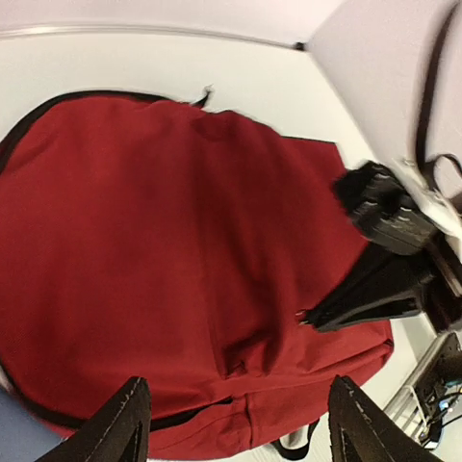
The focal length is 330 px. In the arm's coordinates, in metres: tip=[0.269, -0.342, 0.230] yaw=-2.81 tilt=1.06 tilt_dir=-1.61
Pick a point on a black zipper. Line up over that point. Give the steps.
Black zipper: pixel (61, 419)
Spot straight below the gripper: (113, 382)
Gap right in the picture ≈ -0.049 m
Gap up in the picture ≈ -0.032 m
Picture right, in the arm's axes = (cos(yaw), sin(yaw)) = (cos(-2.81), sin(-2.81)) = (-0.946, -0.326)
Picture up, in the arm's axes = (-sin(yaw), cos(yaw)) = (0.326, -0.946)
Move = gap right × picture right + gap up × picture up = -0.049 × (-0.946, -0.326) + (-0.032) × (0.326, -0.946) = (0.036, 0.046) m
Target = tip + move = (0.269, -0.342) + (0.036, 0.046) = (0.305, -0.296) m
Distance to move = √(0.036² + 0.046²) = 0.058 m
Lined up before the move (within 0.02 m)? 0.058 ≥ 0.02, so no
